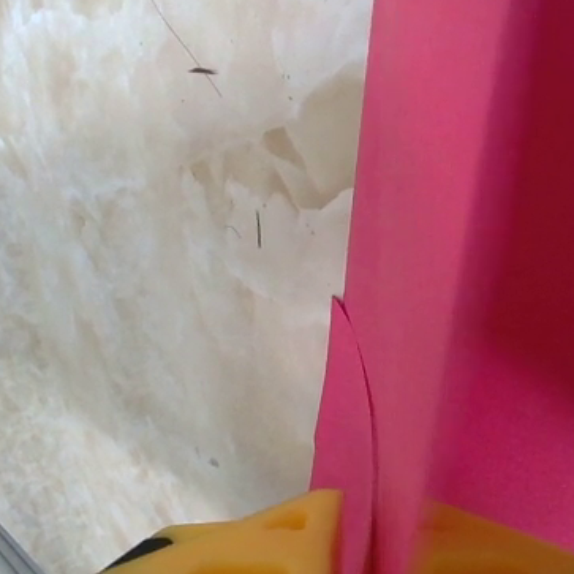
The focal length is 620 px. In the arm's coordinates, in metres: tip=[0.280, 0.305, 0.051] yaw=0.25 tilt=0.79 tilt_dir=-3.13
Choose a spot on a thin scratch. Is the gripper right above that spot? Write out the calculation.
Thin scratch: pixel (187, 48)
Spot straight below the gripper: (463, 450)
Error right in the image ≈ -0.098 m
Error up in the image ≈ 0.074 m
Image right, in the arm's axes = (cos(yaw), sin(yaw)) = (cos(0.25), sin(0.25)) = (0.969, 0.247)
Image up, in the arm's axes = (-sin(yaw), cos(yaw)) = (-0.247, 0.969)
Move = error right × image right + error up × image up = -0.098 × (0.969, 0.247) + 0.074 × (-0.247, 0.969) = (-0.113, 0.047) m
New position = tip + move = (0.280, 0.305) + (-0.113, 0.047) = (0.167, 0.352) m
Distance to move = √((-0.113)² + 0.047²) = 0.122 m
Lined up (within 0.02 m)? 0.122 ≥ 0.02, so no
